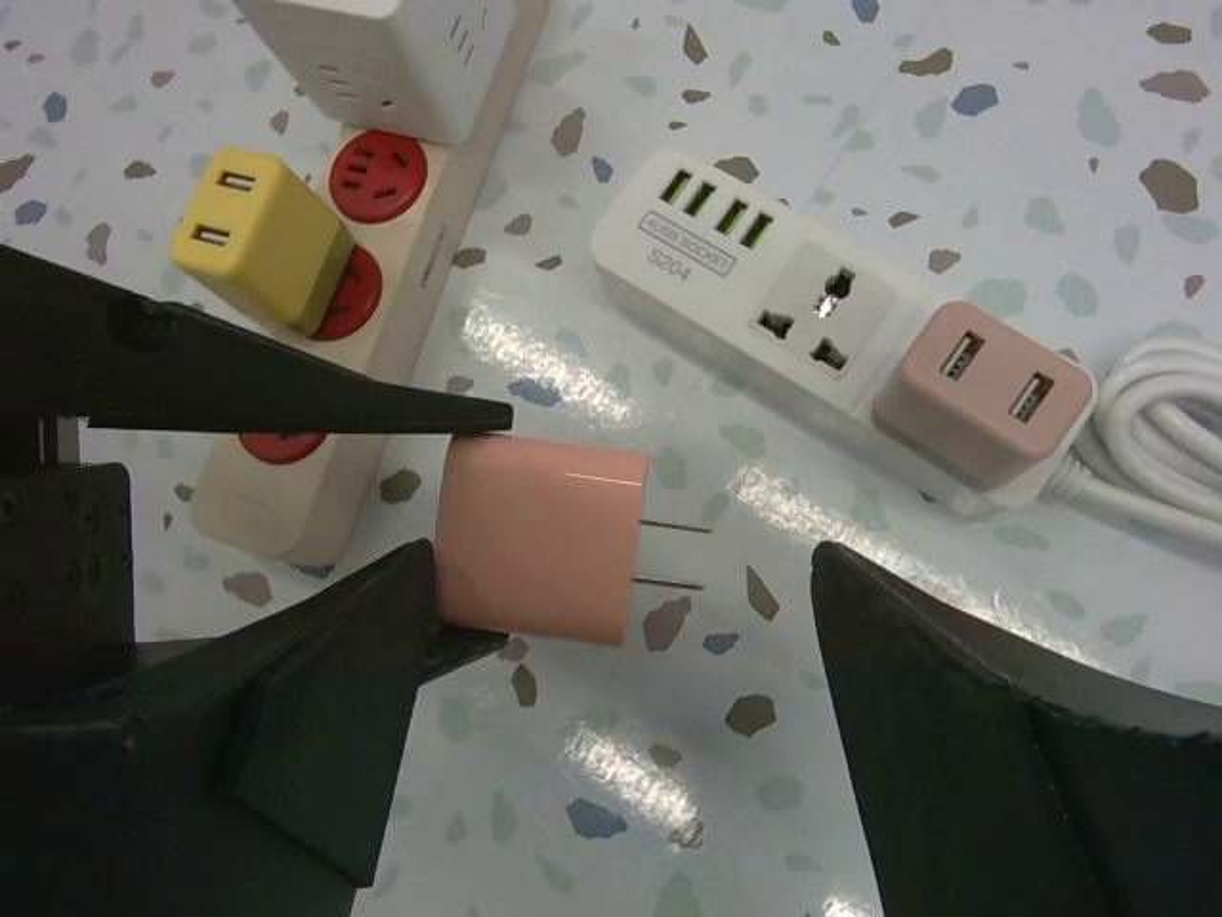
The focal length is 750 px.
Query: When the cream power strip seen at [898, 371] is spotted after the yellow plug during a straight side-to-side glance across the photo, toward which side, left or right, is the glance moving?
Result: right
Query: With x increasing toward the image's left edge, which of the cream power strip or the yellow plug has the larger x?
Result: the yellow plug
